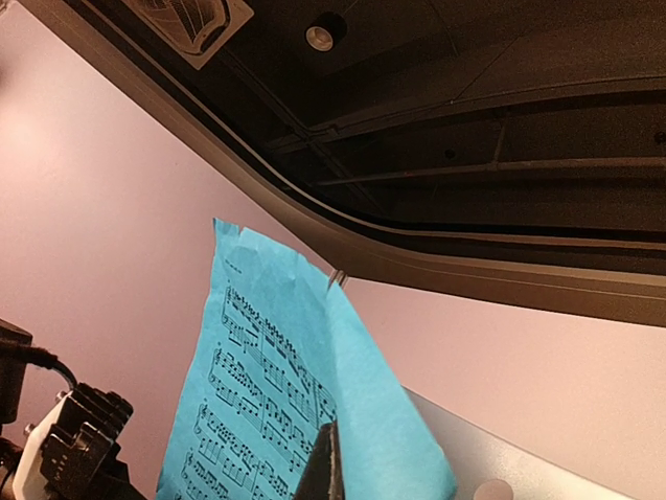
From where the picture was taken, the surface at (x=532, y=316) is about 52.5 centimeters away.
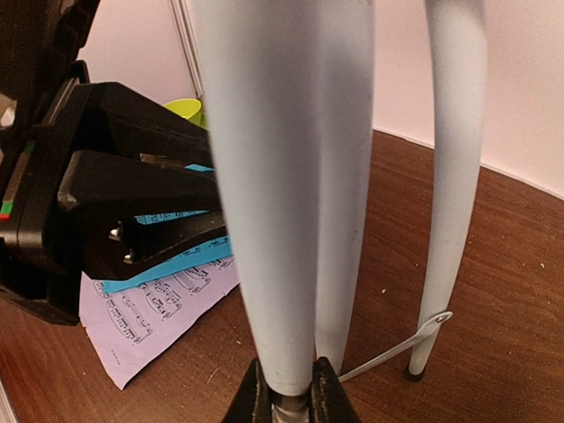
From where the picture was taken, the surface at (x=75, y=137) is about 7.8 centimeters away.
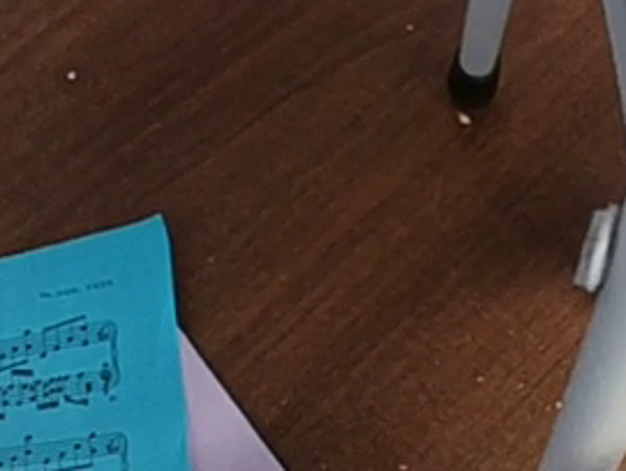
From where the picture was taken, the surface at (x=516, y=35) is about 30.3 centimeters away.
